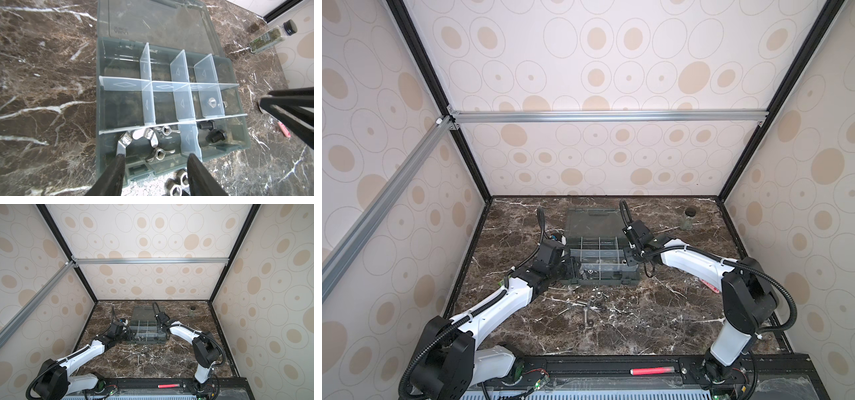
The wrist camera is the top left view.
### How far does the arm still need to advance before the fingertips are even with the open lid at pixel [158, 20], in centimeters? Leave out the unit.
26.8

